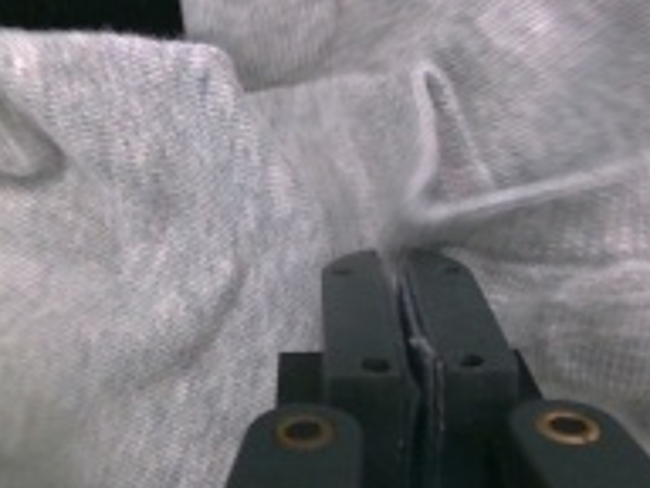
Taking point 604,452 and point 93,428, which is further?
point 93,428

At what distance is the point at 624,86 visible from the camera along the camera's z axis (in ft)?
0.30

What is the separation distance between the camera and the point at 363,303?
8.9 cm

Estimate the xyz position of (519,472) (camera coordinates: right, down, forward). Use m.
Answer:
(0.018, 0.021, 0.067)

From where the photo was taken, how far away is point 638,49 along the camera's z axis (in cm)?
9.0

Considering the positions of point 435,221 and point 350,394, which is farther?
point 435,221

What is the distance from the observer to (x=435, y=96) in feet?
0.32

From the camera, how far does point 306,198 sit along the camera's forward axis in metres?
0.10

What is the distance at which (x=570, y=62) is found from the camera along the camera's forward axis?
0.09 metres

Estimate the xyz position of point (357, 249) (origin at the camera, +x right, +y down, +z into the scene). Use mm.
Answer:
(4, 1, 103)

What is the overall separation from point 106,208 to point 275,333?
2.8cm

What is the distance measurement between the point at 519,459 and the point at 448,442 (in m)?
0.01

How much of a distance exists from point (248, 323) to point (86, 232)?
25 mm

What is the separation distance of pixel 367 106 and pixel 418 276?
24 millimetres

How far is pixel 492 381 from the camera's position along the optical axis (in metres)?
0.08

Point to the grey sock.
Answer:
[120, 320]

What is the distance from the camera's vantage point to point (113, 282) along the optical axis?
0.318 feet

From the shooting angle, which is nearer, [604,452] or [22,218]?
[604,452]
